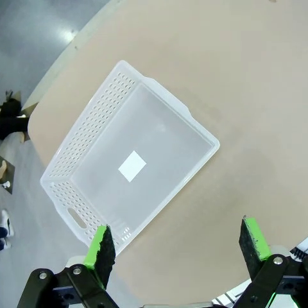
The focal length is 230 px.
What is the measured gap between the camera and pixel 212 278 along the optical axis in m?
0.376

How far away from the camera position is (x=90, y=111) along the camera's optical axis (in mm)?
389

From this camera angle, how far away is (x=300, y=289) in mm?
79

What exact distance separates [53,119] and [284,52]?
50.3 cm

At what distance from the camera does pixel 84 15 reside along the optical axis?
1.577 m

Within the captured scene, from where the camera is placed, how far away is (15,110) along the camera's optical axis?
1788mm

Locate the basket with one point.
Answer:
(82, 137)

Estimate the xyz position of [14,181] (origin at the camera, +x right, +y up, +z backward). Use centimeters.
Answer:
(-126.5, -24.1, -184.5)

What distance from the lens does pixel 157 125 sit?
415 millimetres

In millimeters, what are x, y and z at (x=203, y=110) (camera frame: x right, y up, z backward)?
(83, 75, -383)

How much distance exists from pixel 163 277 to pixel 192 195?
7.03 inches

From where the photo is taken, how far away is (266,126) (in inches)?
13.52

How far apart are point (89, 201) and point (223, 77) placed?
1.178 ft

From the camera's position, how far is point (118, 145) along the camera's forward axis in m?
0.445

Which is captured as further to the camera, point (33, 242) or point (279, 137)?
point (33, 242)

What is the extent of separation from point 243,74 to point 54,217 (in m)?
1.703

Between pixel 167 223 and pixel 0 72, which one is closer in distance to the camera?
pixel 167 223

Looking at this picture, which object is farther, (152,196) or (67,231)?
(67,231)
